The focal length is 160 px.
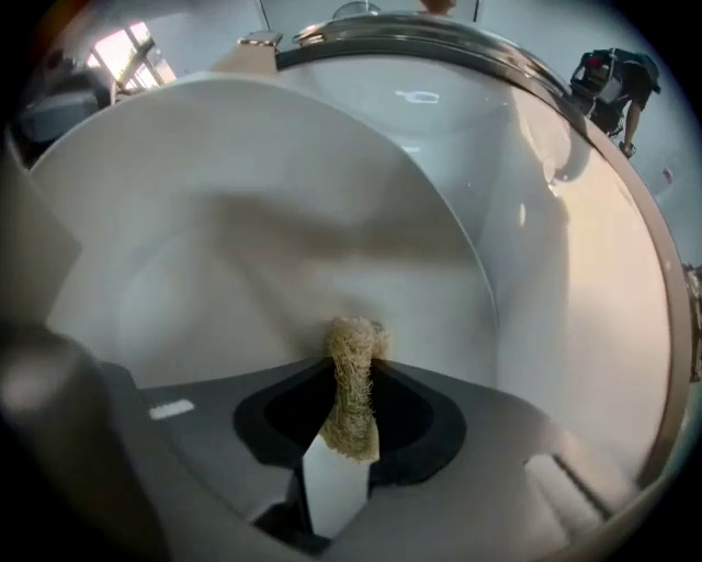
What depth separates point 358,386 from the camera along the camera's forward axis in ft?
0.289
